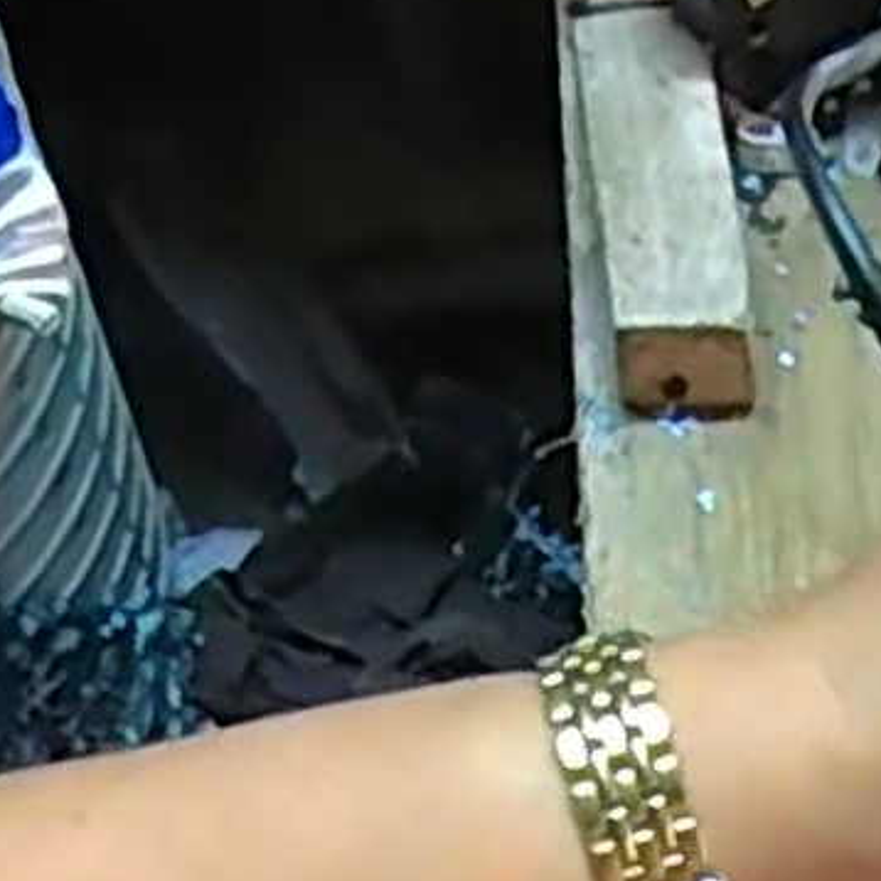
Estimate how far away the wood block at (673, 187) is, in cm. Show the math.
Opposite edges: (639, 6), (696, 417)
Physical size ≈ 12.1 cm
Size in pixels = √((696 − 639)² + (417 − 6)²) = 415 px
Focal length ≈ 1820 px
Depth = focal length × physical size / size in pixels = 1820 × 12.1 / 415 = 53.1 cm
